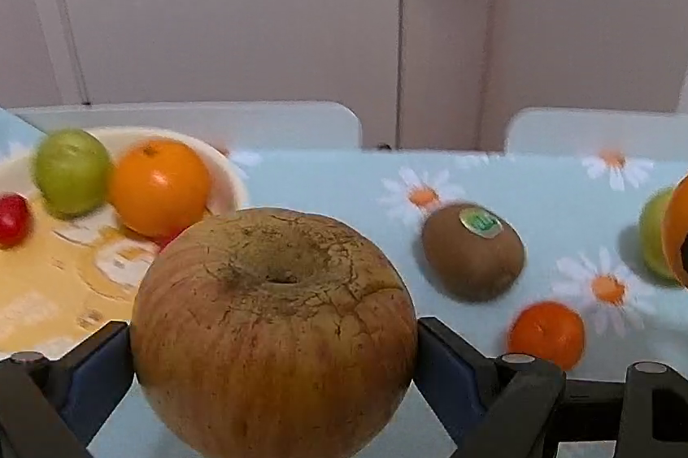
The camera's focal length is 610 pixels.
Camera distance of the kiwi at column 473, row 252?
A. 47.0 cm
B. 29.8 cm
B
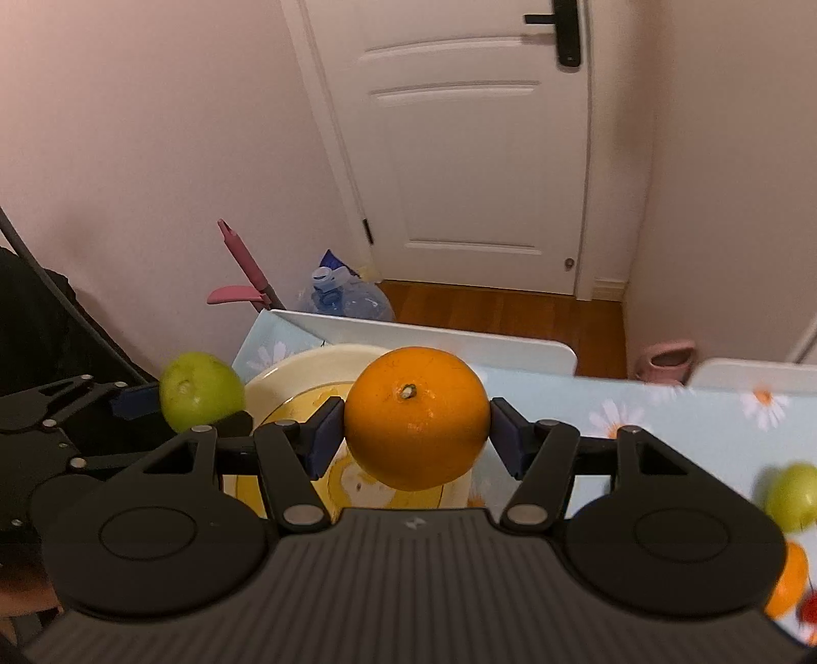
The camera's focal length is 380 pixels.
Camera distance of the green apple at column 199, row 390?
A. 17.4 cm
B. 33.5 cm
A
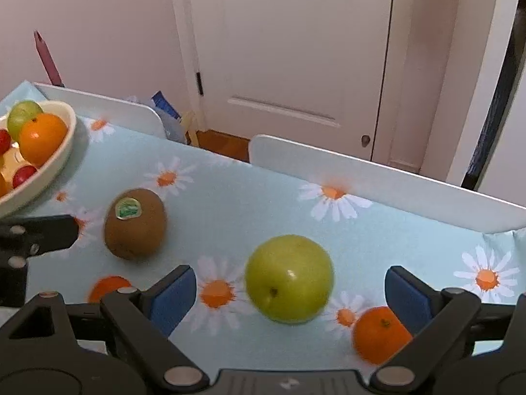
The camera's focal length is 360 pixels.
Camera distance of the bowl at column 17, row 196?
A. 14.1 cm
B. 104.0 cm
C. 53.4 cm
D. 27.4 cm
D
